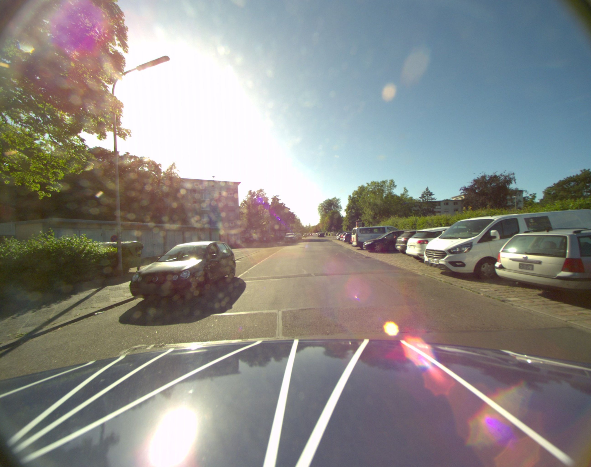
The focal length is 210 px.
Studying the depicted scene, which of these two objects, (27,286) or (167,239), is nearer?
(27,286)

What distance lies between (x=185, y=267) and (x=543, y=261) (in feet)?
27.1

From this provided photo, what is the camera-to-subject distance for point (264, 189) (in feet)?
209

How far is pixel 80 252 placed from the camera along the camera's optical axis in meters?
7.15

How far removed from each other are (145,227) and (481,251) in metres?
20.9

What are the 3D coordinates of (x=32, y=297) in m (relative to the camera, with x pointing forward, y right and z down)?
(6.04, -7.70, 1.80)

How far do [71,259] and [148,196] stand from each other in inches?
1145

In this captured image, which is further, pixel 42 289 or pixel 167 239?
pixel 167 239

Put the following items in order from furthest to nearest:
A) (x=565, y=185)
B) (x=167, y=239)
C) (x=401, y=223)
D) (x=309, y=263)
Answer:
(x=565, y=185) → (x=401, y=223) → (x=167, y=239) → (x=309, y=263)

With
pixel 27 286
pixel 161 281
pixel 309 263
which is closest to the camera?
pixel 161 281

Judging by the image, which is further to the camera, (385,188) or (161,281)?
(385,188)

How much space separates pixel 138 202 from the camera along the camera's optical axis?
1210 inches

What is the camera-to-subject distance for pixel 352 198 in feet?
238

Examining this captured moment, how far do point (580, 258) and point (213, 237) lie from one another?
29568 millimetres

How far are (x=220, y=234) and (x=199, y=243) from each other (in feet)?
18.7

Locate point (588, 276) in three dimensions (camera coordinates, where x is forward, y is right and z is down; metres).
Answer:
(3.84, 5.40, 0.74)

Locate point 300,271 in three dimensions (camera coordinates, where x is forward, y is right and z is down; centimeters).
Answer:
(901, 16, 155)

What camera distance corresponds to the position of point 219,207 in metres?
55.4

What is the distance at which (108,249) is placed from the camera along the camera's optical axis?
896 cm

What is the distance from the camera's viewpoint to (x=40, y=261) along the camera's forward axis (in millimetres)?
6186

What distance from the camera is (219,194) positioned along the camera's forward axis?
5576 cm

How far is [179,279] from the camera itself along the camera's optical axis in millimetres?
5022

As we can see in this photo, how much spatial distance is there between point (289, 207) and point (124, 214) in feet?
133
